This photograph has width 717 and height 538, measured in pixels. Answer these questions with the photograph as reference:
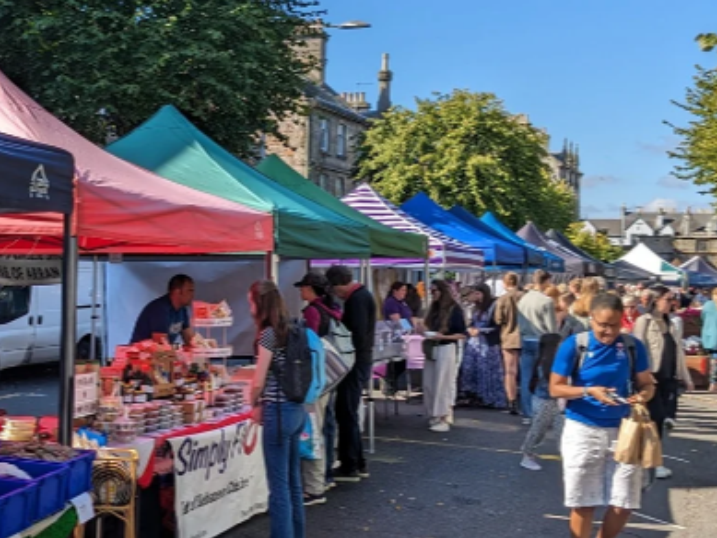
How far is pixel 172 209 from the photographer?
647 cm

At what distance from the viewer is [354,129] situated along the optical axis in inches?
2234

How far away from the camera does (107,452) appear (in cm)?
577

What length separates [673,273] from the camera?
137 feet

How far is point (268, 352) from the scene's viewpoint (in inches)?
240

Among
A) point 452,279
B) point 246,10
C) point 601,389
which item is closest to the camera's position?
point 601,389

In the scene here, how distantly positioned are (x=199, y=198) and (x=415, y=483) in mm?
3498

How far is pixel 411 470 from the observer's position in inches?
386

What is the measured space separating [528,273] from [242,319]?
608 inches

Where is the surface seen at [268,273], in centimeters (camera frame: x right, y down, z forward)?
(-73, 4, 817)

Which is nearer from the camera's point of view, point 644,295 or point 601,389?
point 601,389

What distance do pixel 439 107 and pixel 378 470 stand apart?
117 feet

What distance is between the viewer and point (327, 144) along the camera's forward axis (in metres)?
53.1

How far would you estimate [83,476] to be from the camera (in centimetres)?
495

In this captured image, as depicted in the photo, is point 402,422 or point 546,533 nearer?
point 546,533

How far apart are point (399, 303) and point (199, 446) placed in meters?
8.43

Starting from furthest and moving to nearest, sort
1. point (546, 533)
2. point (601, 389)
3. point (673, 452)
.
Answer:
point (673, 452)
point (546, 533)
point (601, 389)

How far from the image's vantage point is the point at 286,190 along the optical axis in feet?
33.2

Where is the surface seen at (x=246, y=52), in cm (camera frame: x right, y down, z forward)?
(-238, -458, 2141)

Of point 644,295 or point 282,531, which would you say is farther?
point 644,295

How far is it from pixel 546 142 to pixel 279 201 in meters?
40.7

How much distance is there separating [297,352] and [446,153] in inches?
1471

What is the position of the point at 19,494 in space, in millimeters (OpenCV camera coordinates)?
(-1404, 935, 4146)
